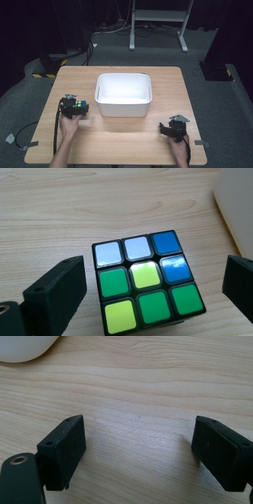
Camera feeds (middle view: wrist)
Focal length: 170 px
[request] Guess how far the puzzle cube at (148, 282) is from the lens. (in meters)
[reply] It's about 0.09m away.
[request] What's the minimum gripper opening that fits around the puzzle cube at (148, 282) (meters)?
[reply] The puzzle cube at (148, 282): about 0.05m.
